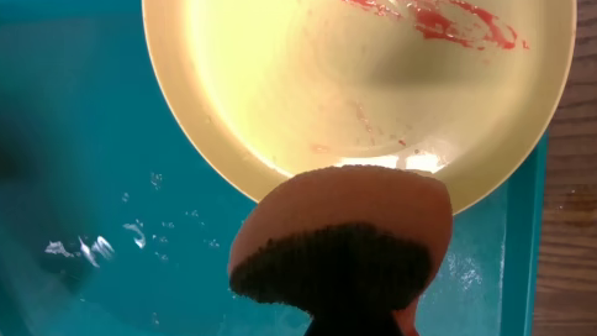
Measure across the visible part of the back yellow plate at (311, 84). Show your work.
True size ≈ 18.3 cm
Edges: (160, 84), (563, 84)
Size in the image = 563 - 160 = 403 px
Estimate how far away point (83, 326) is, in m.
0.328
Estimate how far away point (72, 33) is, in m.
0.227
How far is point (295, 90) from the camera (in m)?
0.205
